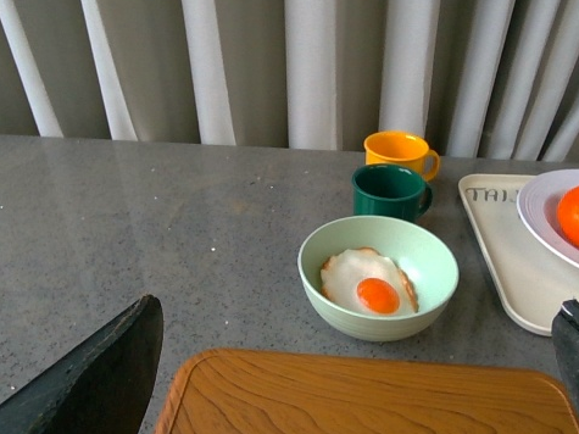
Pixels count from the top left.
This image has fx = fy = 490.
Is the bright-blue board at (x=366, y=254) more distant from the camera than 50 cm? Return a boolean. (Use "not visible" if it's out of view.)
not visible
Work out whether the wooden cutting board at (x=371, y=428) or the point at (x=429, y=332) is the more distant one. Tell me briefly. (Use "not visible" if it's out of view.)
the point at (x=429, y=332)
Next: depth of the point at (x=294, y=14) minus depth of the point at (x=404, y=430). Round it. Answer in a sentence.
The point at (x=294, y=14) is 27 cm farther back.
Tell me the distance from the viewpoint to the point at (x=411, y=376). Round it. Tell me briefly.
Roughly 35 cm.
